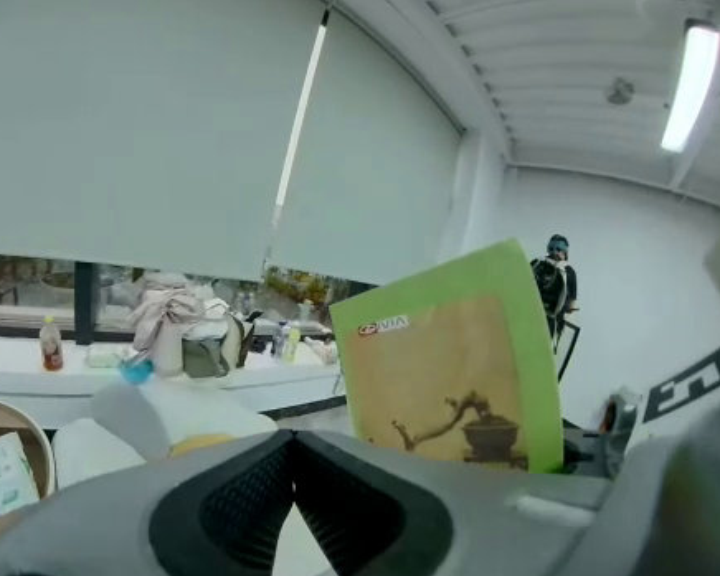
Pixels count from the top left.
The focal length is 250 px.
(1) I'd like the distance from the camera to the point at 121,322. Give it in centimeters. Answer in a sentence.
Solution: Along the camera's viewing axis, the point at 121,322 is 84.5 centimeters out.
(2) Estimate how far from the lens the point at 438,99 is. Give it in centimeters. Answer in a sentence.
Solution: Looking through the camera, the point at 438,99 is about 202.4 centimeters away.
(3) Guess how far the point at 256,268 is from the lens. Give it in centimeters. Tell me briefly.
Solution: The scene depth at the point at 256,268 is 117.8 centimeters.
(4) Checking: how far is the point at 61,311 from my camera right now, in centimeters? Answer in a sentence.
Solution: From where the picture was taken, the point at 61,311 is about 64.5 centimeters away.
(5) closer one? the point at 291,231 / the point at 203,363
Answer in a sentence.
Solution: Looking at the point at 291,231 and the point at 203,363, what sits nearer the lens is the point at 203,363.
